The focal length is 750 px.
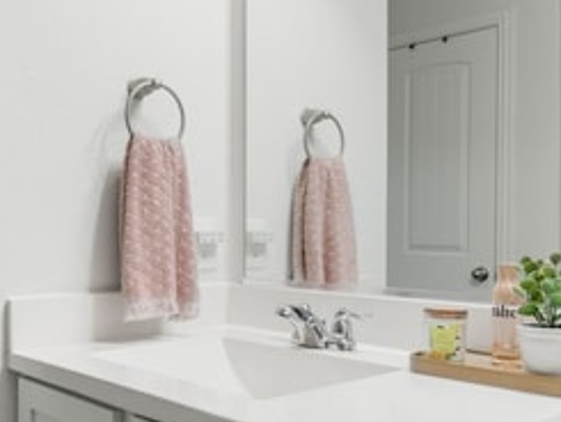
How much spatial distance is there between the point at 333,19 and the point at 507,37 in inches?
15.9

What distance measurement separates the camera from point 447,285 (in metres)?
1.32

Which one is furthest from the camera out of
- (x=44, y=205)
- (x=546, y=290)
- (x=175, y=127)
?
(x=175, y=127)

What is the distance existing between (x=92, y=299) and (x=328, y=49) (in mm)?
694

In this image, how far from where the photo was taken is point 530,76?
1246 millimetres

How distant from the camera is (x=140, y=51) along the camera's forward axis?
1479 mm

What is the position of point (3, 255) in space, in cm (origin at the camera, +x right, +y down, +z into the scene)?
(-48, 8, 125)

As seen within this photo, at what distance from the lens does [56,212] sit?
1.33 metres

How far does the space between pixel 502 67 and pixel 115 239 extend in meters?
0.76

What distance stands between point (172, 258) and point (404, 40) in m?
0.59

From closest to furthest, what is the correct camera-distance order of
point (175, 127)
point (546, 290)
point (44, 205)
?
point (546, 290) → point (44, 205) → point (175, 127)

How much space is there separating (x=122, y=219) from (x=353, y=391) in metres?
0.57

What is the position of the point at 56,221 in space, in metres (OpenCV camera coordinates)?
(-0.41, 0.02, 1.33)

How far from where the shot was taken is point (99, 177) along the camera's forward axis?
4.58 ft

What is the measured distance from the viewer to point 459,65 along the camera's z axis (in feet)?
4.35

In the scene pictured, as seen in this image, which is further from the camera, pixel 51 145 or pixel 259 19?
pixel 259 19

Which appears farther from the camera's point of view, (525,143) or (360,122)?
(360,122)

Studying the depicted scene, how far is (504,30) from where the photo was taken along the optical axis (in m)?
1.27

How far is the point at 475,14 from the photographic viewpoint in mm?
1318

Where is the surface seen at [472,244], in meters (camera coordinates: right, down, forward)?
(0.32, 0.06, 1.29)

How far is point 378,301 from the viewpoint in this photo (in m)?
1.39

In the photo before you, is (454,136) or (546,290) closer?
(546,290)

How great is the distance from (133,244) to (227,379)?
1.02 feet
